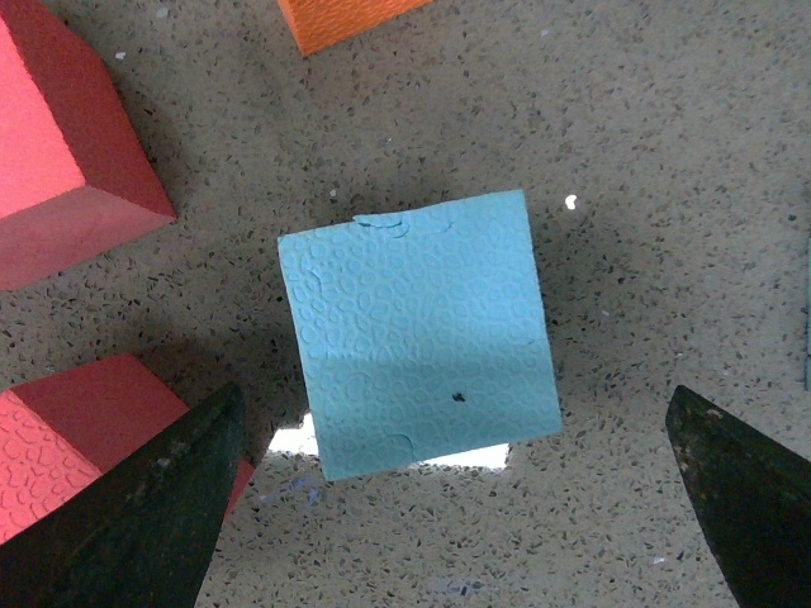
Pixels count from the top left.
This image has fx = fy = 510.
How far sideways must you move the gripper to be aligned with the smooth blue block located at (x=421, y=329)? left by 0.006 metres
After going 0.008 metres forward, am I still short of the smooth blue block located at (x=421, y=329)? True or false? true
